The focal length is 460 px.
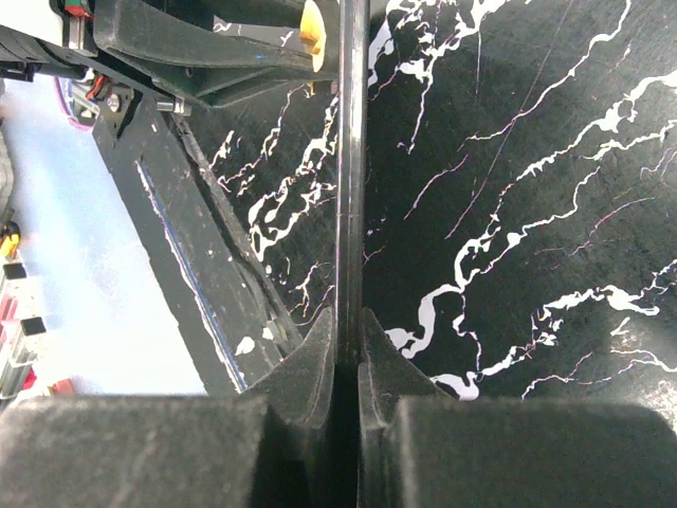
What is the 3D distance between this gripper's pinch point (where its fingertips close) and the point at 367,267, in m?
0.152

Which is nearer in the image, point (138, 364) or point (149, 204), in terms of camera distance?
point (149, 204)

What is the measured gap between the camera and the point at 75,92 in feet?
1.862

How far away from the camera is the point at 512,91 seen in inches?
8.95

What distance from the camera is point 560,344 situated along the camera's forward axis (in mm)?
224

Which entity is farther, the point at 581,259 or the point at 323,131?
the point at 323,131

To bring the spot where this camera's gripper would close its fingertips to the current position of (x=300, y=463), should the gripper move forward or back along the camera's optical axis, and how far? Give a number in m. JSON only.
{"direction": "back", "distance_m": 0.098}

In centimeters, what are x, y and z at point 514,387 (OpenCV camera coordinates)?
(9.4, 7.2, 24.1)

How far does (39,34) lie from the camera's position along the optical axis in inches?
7.32

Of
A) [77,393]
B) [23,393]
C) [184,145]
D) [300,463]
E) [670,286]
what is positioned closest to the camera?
[300,463]

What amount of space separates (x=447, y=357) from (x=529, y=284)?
0.067m

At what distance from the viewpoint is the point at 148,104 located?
46.6 centimetres

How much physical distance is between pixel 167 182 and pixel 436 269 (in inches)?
11.91

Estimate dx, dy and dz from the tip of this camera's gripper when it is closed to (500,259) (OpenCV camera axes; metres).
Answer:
(0.089, -0.016, 0.090)

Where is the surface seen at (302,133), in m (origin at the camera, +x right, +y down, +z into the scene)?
(-0.026, -0.085, 0.326)

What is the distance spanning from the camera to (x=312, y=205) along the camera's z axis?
0.326m

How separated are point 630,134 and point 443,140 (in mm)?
92

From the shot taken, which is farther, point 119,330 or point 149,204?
point 119,330

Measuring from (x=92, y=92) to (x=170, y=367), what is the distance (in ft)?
1.048

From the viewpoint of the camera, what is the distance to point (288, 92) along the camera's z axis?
33.2 centimetres

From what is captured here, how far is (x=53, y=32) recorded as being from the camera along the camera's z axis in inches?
7.27

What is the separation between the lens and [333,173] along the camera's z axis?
1.019 ft

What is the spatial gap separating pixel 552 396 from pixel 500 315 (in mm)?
47

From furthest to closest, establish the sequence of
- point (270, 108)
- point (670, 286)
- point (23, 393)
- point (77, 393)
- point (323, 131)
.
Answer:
1. point (23, 393)
2. point (77, 393)
3. point (270, 108)
4. point (323, 131)
5. point (670, 286)

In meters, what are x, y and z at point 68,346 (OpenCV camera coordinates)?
(-0.402, 0.138, 0.689)

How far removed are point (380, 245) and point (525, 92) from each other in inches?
4.72

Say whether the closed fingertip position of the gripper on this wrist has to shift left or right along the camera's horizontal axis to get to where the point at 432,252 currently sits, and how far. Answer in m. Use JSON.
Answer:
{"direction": "right", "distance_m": 0.058}
